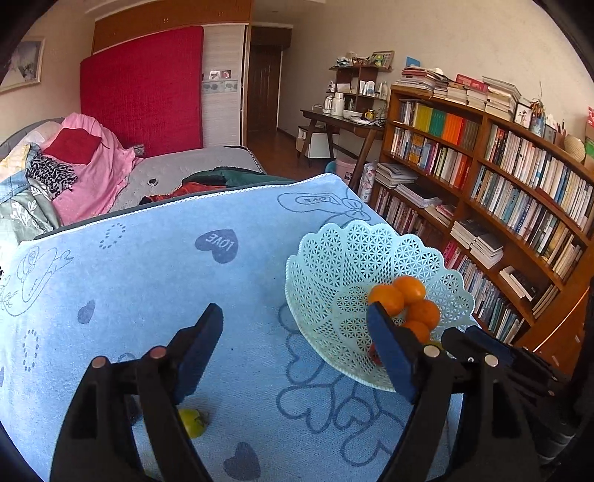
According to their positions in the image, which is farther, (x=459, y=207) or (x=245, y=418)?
(x=459, y=207)

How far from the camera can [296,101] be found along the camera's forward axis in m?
3.675

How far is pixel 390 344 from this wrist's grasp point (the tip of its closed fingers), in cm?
6.3

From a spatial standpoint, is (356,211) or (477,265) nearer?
(356,211)

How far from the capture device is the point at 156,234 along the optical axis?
32.1 cm

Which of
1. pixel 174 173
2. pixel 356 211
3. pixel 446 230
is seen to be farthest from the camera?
pixel 174 173

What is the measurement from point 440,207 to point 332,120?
1.201m

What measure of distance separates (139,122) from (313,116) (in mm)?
2131

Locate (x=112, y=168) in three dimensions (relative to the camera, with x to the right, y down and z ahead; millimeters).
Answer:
(-1340, -568, 1210)

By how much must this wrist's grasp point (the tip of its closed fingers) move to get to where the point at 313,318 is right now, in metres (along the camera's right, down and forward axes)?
(0.018, 0.035, 0.079)

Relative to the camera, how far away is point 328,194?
446 mm

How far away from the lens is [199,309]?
0.756 ft

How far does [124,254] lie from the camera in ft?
0.906

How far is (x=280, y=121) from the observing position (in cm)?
465.8

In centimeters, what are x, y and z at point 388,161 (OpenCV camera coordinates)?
(74.7, -66.3, 162.1)

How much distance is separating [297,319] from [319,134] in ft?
9.218

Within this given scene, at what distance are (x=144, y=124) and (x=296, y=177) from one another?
205.7 centimetres

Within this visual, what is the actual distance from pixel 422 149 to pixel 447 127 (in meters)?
0.266

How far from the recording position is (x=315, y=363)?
0.642ft

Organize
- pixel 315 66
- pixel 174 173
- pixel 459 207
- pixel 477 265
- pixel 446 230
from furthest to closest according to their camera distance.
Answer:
pixel 315 66, pixel 174 173, pixel 446 230, pixel 459 207, pixel 477 265

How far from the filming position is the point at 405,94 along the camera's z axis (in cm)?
122.0

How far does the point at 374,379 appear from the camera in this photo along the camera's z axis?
0.141m

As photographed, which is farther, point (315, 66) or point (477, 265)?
point (315, 66)

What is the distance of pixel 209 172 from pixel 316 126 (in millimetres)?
2144

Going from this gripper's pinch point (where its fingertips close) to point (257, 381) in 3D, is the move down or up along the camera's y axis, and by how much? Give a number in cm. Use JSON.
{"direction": "down", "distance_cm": 8.9}

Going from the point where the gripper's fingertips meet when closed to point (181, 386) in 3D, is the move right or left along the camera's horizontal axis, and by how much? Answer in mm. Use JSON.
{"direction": "left", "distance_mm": 40}

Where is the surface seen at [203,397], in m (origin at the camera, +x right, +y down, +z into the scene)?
(-0.081, 0.136, 0.159)
